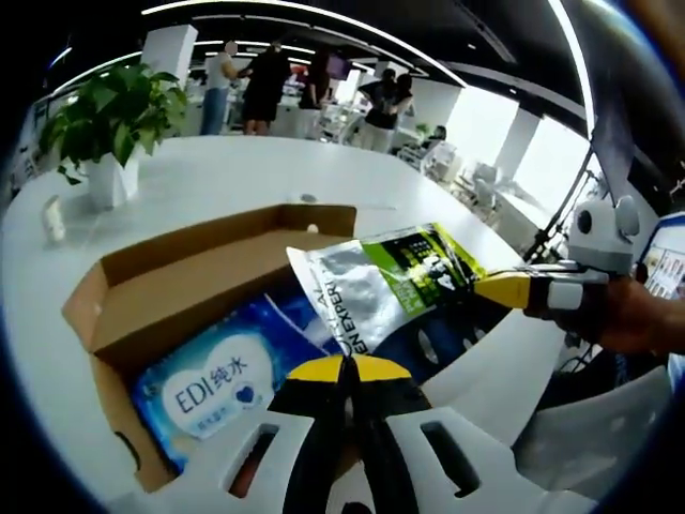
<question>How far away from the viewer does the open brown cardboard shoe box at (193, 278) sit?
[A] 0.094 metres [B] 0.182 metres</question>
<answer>B</answer>
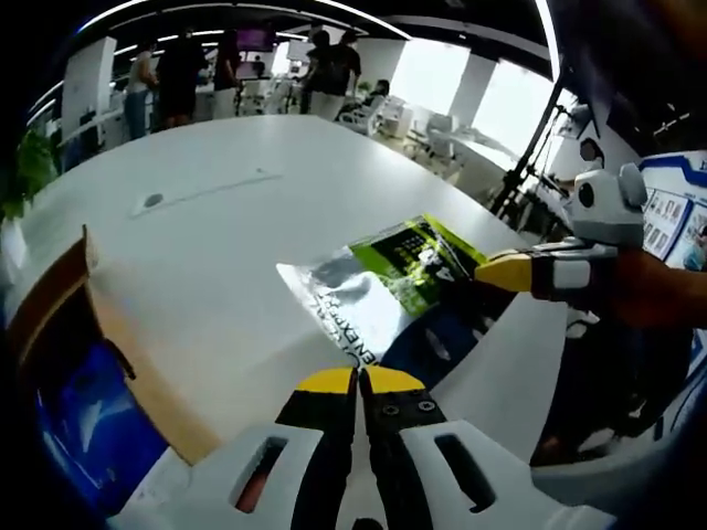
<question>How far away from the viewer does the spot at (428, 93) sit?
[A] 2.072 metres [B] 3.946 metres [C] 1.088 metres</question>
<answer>B</answer>
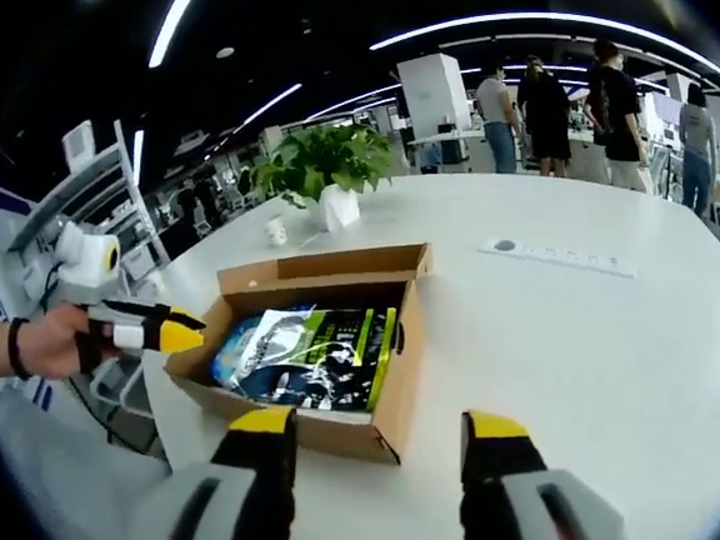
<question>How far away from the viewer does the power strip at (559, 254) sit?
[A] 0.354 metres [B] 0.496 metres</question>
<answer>A</answer>
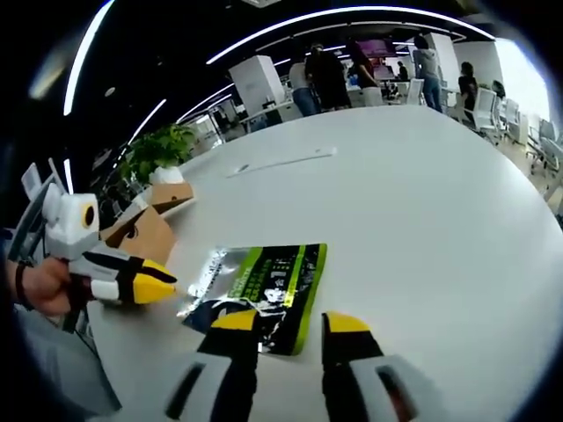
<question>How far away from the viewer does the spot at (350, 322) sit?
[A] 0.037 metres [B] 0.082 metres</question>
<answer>B</answer>
